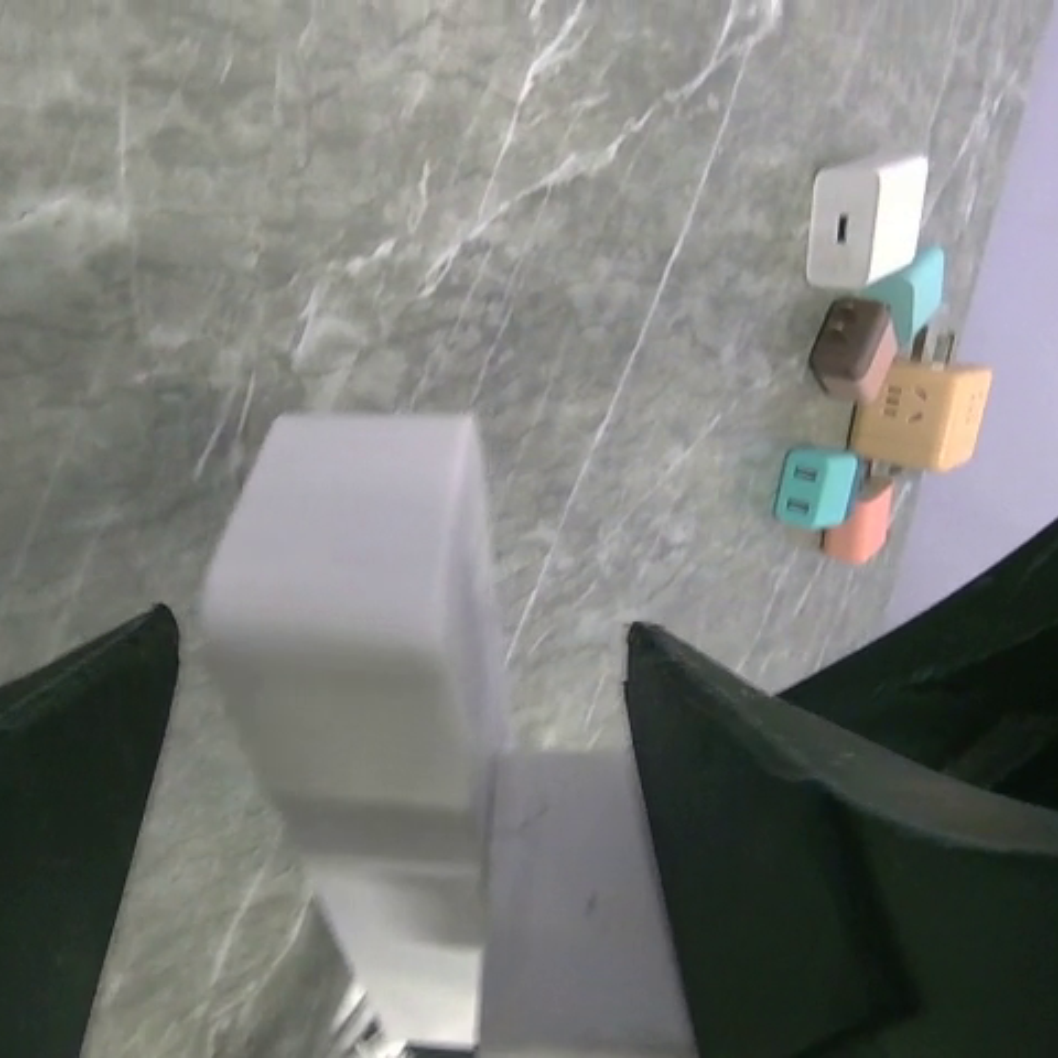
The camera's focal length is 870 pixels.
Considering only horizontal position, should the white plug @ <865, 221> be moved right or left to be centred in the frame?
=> left
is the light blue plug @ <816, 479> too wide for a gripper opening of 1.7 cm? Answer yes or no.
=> yes
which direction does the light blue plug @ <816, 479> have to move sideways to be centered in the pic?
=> left
